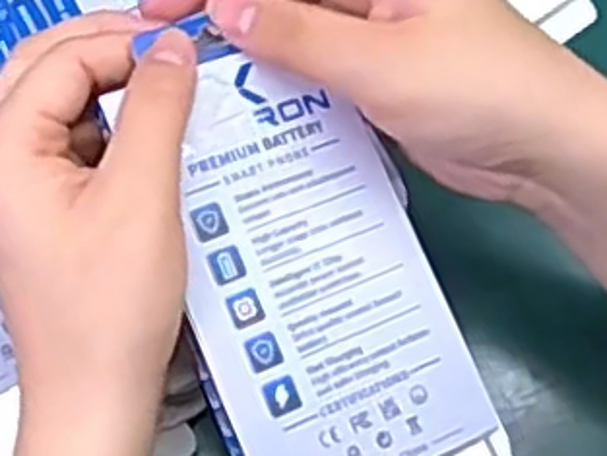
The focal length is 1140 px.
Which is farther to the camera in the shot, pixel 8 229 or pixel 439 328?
pixel 439 328

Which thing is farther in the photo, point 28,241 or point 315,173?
point 315,173

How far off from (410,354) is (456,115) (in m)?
0.073

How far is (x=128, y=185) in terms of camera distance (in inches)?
11.89

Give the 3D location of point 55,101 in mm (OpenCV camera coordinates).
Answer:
(-71, -36, 323)

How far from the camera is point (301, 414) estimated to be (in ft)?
1.081

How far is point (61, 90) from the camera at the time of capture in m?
0.324

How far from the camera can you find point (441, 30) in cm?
32.9

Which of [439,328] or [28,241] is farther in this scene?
[439,328]

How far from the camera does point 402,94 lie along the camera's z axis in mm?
326

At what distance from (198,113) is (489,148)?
0.284 ft

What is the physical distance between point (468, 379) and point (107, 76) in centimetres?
14.2

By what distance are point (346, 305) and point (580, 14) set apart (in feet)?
0.652

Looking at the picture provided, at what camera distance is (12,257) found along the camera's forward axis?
31.0cm

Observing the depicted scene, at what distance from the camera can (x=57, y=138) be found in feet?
1.049

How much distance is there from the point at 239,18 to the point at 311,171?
0.051 m

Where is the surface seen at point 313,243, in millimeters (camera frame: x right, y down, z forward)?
(3, 5, 343)

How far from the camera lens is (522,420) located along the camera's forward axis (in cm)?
42.1

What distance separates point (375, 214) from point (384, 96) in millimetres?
42

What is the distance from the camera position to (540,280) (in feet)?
1.474

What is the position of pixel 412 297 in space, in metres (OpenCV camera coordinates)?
(0.033, 0.021, 0.350)
